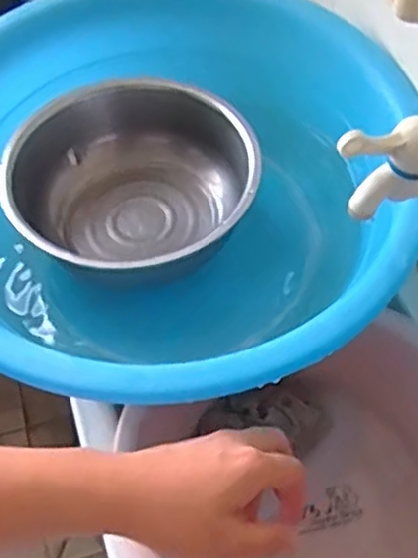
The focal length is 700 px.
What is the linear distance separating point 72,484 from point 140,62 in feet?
1.499

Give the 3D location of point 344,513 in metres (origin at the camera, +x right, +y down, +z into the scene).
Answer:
(0.130, 0.226, 0.654)

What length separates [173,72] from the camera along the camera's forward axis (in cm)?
70.7

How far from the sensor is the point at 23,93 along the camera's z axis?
2.222 ft

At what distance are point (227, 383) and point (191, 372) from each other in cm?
2.5

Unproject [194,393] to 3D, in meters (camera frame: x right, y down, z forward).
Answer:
(-0.010, 0.075, 0.455)

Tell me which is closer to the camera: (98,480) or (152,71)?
(98,480)

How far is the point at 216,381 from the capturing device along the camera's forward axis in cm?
45.7

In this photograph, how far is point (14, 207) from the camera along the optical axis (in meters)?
0.579

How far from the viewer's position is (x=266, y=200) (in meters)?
0.700

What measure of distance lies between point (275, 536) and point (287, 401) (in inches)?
10.12

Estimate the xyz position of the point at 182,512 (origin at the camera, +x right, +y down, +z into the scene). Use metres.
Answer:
(-0.015, 0.134, 0.396)

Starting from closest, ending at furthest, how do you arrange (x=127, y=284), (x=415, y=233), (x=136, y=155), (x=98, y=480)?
(x=98, y=480), (x=415, y=233), (x=127, y=284), (x=136, y=155)

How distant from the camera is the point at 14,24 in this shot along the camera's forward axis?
0.647 m

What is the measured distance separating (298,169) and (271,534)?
375mm

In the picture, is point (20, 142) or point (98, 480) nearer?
point (98, 480)

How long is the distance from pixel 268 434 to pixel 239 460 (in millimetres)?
59

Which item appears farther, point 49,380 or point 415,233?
point 415,233

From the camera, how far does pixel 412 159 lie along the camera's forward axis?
424 mm

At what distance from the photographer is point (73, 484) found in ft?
1.251

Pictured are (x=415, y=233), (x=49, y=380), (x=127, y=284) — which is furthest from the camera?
(x=127, y=284)

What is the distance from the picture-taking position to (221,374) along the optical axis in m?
0.457

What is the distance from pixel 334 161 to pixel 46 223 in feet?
0.893
